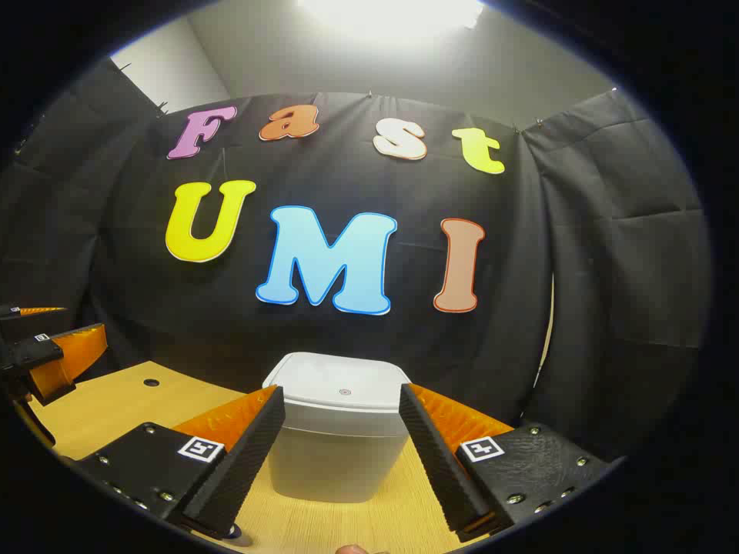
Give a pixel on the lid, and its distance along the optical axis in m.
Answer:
[341,388], 0.265 m

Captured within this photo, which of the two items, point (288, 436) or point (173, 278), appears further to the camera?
point (173, 278)

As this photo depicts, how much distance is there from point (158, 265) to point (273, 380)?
0.654 meters

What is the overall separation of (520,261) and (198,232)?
3.250 ft

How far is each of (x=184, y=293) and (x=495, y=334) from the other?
3.134 ft

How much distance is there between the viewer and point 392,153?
27.37 inches

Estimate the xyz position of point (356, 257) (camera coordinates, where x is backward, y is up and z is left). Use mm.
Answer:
(-614, 56, 31)

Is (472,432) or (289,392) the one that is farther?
(289,392)

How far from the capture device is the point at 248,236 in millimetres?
609

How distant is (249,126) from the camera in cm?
66.3

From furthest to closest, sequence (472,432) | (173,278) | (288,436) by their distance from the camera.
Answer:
1. (173,278)
2. (288,436)
3. (472,432)

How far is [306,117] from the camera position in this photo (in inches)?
27.09

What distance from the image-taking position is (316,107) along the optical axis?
70.3 cm

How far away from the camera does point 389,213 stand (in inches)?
25.78

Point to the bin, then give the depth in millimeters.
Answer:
(341, 438), 213 millimeters

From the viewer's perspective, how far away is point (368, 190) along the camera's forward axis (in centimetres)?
66.0

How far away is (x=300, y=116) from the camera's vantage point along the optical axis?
0.687m

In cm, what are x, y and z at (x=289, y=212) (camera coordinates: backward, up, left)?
(-61.7, 19.9, 21.2)

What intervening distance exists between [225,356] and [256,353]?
109 millimetres
